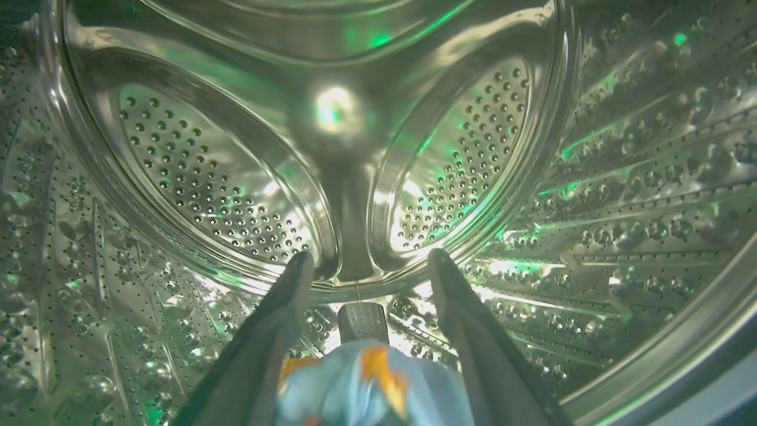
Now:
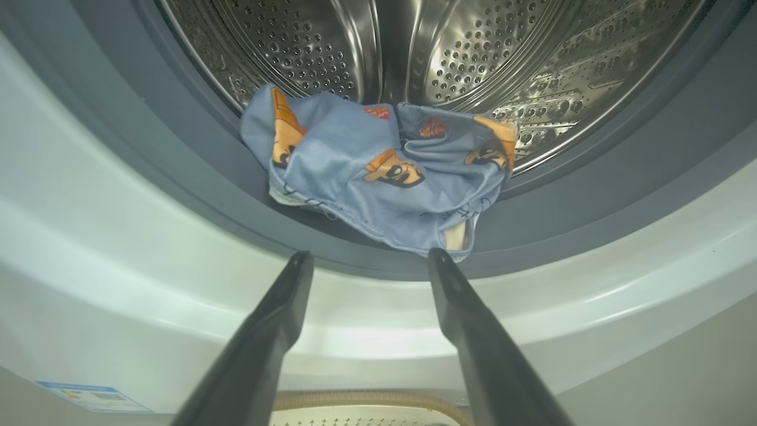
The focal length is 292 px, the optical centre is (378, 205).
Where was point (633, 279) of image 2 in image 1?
out of view
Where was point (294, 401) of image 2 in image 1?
out of view
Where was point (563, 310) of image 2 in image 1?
out of view
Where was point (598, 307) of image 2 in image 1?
out of view
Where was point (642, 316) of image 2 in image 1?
out of view
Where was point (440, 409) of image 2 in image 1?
out of view
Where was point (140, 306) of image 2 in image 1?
out of view
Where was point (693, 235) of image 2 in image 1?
out of view
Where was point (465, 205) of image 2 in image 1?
out of view
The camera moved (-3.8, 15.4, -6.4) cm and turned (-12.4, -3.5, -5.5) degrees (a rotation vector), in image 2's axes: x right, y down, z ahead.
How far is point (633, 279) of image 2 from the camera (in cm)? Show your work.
Match in image 1: out of view, so can't triangulate
Depth ≈ 20.2 cm
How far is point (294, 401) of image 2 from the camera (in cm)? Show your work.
Match in image 1: out of view, so can't triangulate
Depth ≈ 26.4 cm
